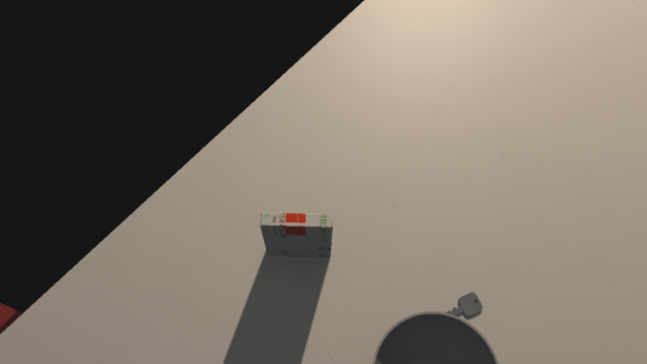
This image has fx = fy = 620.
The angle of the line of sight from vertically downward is 24°.
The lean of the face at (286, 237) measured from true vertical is 0°.
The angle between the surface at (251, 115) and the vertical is 90°.
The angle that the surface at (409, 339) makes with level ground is 51°.
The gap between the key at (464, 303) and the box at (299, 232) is 14.5 cm.
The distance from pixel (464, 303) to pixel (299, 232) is 21.3 cm.
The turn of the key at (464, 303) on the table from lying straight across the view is 24°.
